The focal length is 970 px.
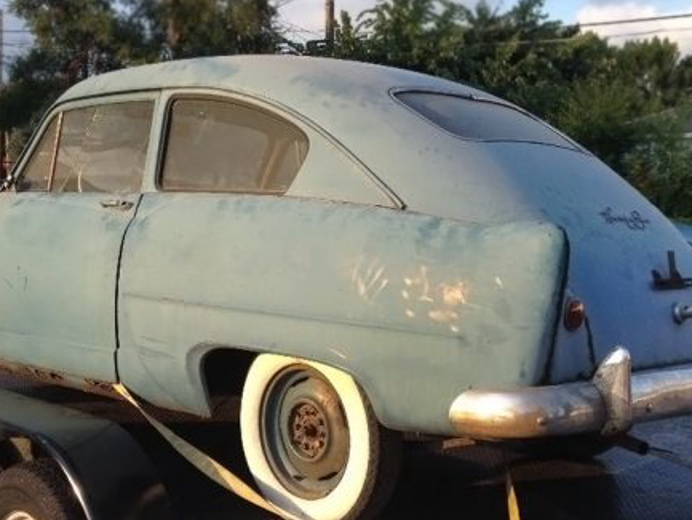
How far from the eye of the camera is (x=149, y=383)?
11.2ft

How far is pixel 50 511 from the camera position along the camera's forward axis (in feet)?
9.81

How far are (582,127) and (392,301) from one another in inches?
788

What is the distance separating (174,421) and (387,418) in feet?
4.48

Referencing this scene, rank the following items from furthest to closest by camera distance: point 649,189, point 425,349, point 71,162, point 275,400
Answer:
point 649,189, point 71,162, point 275,400, point 425,349

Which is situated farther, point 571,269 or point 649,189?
point 649,189

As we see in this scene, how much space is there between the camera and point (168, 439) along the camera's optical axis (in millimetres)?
3472

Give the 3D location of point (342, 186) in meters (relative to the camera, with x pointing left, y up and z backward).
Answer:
(0.01, 0.23, -3.10)

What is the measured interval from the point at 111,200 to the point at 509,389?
1.82 meters

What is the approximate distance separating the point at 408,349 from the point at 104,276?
1.34 meters

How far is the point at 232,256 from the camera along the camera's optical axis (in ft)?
10.3

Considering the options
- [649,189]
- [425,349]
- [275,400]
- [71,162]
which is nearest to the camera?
[425,349]

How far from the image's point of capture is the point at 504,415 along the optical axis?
2.54m

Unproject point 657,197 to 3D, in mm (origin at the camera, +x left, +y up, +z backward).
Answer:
(-7060, 1411, -22240)

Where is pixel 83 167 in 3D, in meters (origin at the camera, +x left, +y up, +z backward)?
(1.11, 0.39, -4.10)

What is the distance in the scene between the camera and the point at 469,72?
23.7 meters

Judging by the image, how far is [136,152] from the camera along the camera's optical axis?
3842mm

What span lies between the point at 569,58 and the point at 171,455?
24385 mm

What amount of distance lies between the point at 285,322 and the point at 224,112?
974 millimetres

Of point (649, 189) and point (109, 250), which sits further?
point (649, 189)

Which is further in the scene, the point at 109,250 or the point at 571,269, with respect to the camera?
the point at 109,250

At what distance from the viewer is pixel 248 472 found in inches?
139

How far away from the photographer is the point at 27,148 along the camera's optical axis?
14.6 feet
